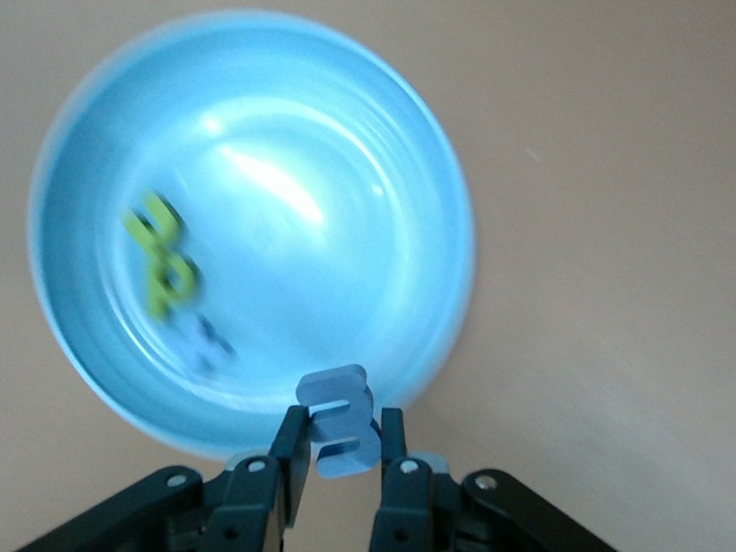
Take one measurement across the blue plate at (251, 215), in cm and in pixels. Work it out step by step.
Real span ≈ 19.7 cm
Edge pixels: (38, 289), (458, 163)
Span in the image = √((458 - 38)² + (289 - 163)²) = 438 px
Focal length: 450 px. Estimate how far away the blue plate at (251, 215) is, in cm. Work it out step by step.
Distance from the camera = focal length × real span / span in the image = 450 × 19.7 / 438 = 20.2 cm
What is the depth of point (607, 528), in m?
0.228
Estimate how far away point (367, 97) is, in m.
0.202
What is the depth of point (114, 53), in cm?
22.0
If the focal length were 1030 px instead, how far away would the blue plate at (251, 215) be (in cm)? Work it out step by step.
Distance from the camera = focal length × real span / span in the image = 1030 × 19.7 / 438 = 46.3 cm
